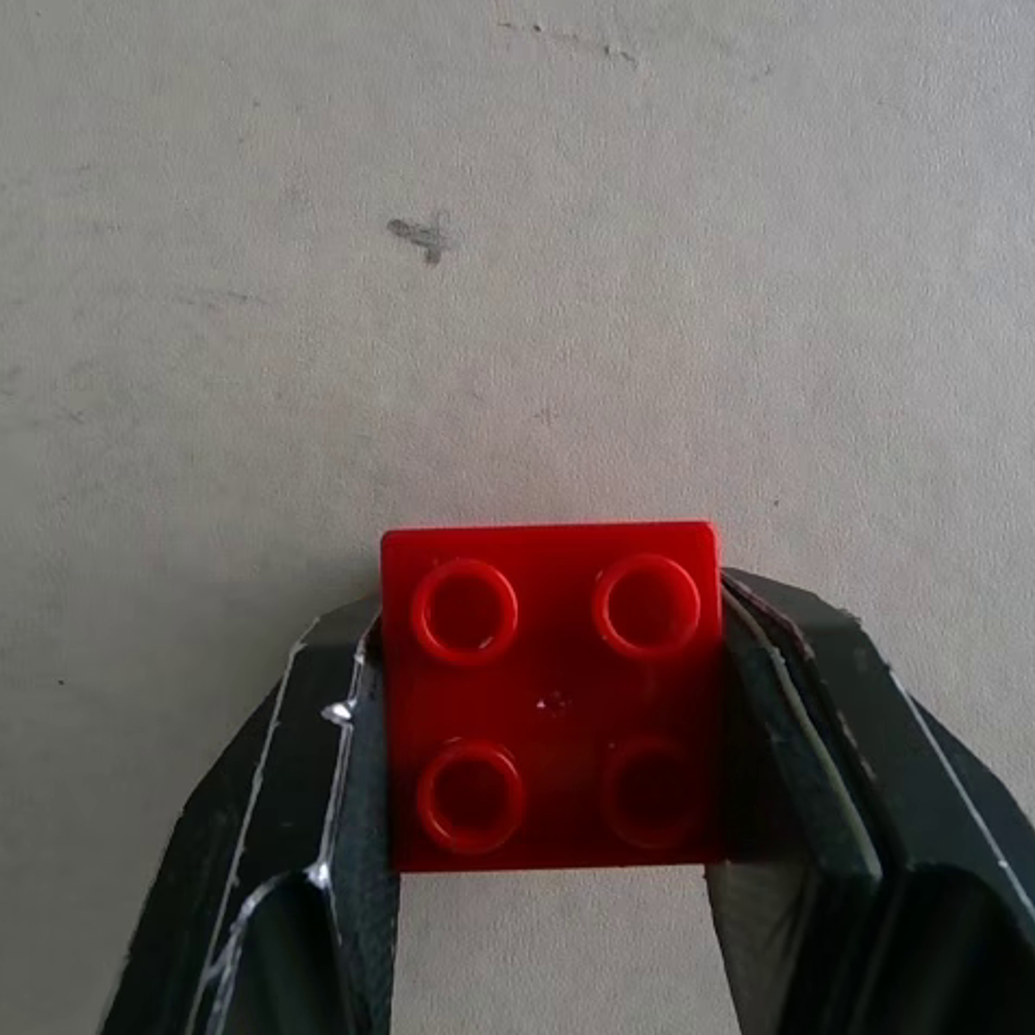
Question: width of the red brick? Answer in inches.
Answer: 1.2 in

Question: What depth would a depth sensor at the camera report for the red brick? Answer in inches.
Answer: 3.1 in

